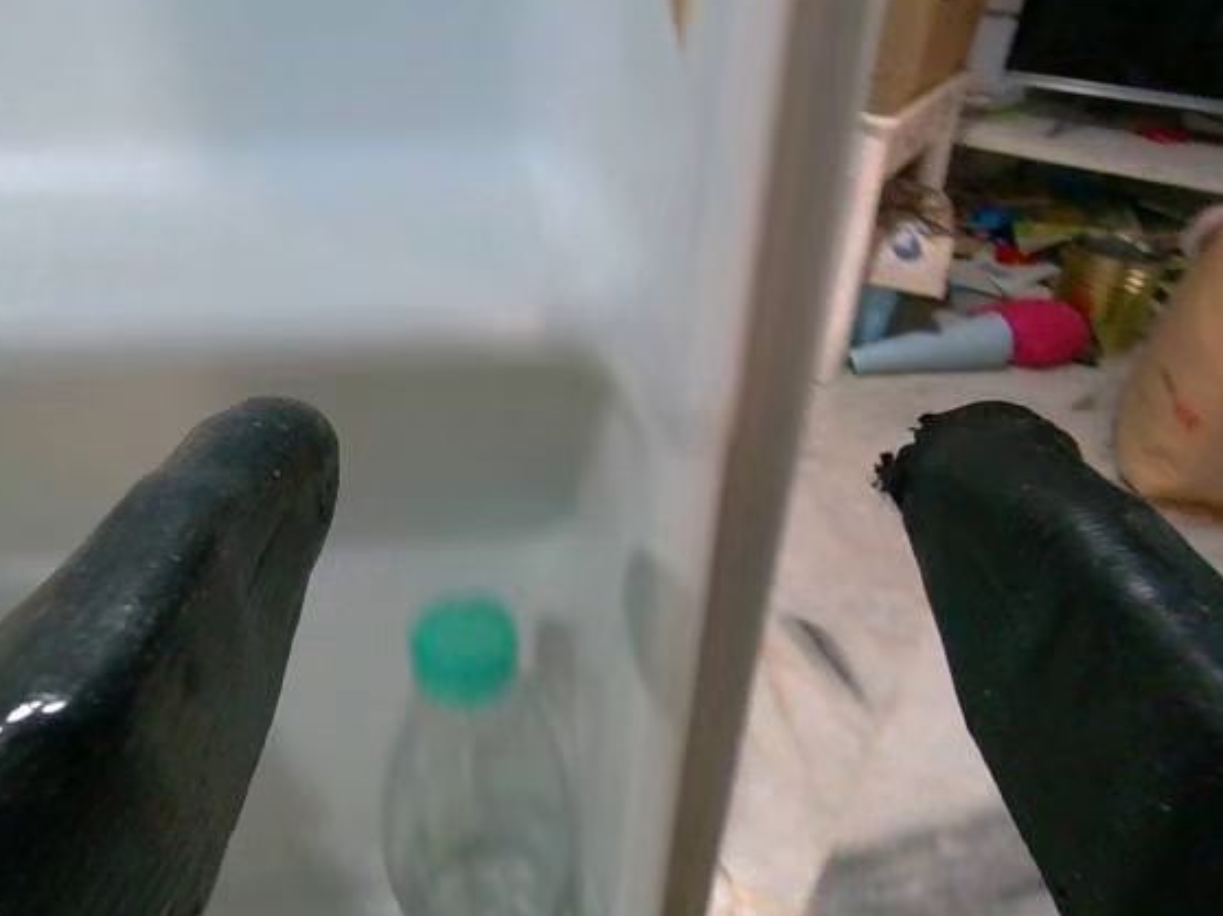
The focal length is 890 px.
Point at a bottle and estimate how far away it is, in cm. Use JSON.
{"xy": [481, 864], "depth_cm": 29.1}
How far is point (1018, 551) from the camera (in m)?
0.08
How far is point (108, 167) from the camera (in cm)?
19.1
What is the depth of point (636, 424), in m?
0.18
